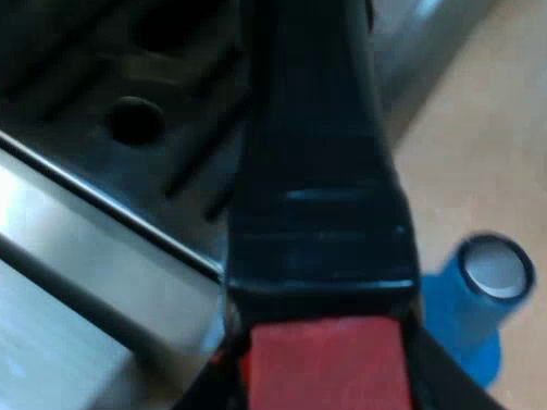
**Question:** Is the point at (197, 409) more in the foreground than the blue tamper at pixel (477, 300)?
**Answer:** yes

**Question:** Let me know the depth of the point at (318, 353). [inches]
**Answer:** The camera is 3.3 in from the point at (318, 353).

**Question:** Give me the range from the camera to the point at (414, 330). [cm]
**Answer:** Around 10.3 cm.

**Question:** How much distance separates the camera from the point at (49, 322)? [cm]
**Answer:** Somewhere near 19.1 cm.

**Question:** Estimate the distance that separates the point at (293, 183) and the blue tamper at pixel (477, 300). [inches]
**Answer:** Just about 4.6 in.

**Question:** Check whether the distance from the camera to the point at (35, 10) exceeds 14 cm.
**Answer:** yes

